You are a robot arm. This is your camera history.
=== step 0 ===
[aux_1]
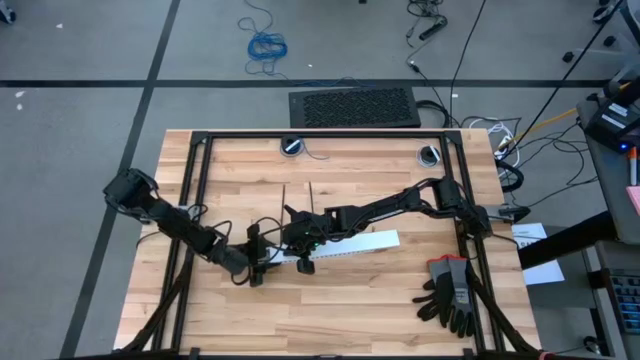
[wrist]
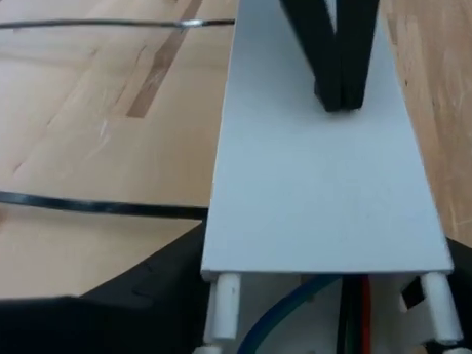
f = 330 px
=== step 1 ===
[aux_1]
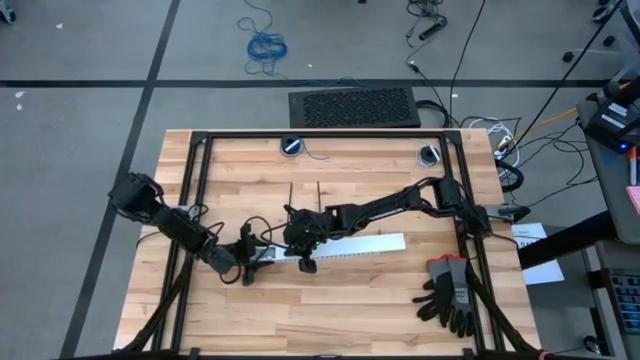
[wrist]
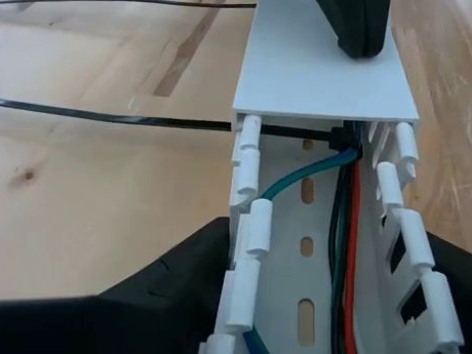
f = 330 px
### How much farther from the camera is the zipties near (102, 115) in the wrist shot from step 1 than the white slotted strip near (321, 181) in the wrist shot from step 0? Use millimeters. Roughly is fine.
70 millimeters

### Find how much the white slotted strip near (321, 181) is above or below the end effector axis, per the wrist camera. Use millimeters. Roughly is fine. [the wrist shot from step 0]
23 millimeters up

